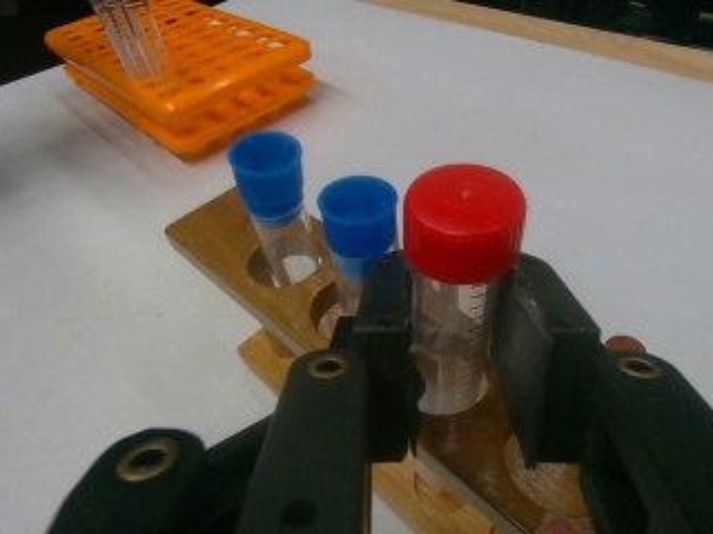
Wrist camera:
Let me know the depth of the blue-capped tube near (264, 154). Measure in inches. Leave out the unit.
4
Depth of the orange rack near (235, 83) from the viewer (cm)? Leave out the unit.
33
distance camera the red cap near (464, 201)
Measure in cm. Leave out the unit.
7
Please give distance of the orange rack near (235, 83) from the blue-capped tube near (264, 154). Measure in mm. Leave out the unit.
250
